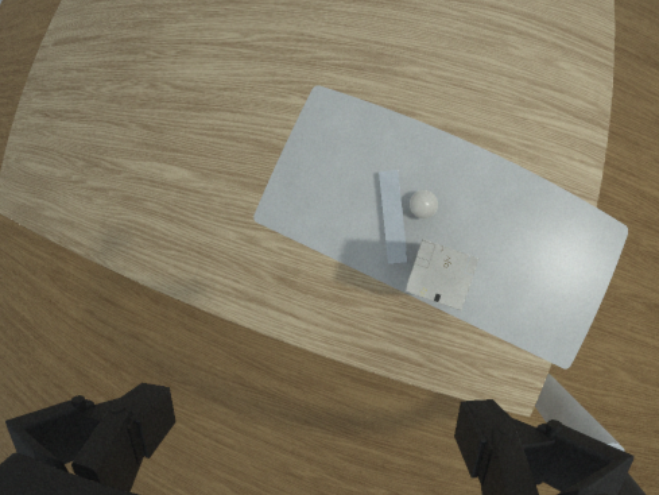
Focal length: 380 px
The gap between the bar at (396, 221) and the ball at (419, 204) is 0.012 m.
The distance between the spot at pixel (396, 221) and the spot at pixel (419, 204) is 0.049 m.
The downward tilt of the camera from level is 76°.
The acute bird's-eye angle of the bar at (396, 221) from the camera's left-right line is 85°.
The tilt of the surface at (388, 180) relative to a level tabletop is 0°.
